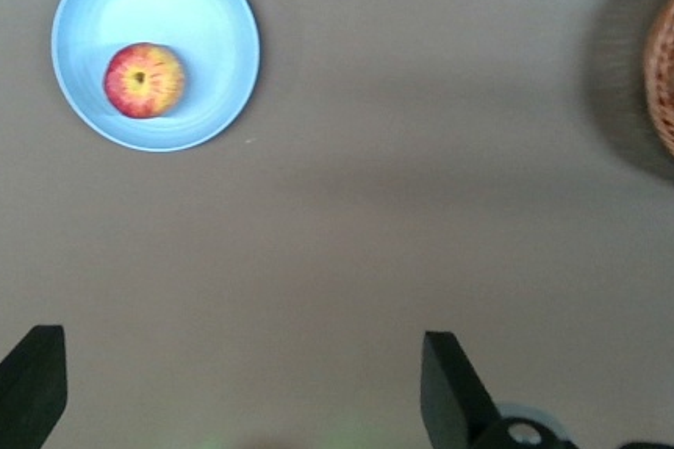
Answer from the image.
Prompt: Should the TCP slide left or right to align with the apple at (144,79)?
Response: left

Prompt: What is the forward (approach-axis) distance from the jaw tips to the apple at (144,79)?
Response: approximately 39.7 centimeters

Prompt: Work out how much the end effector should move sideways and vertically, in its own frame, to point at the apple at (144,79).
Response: left by 11.7 centimeters, up by 8.0 centimeters

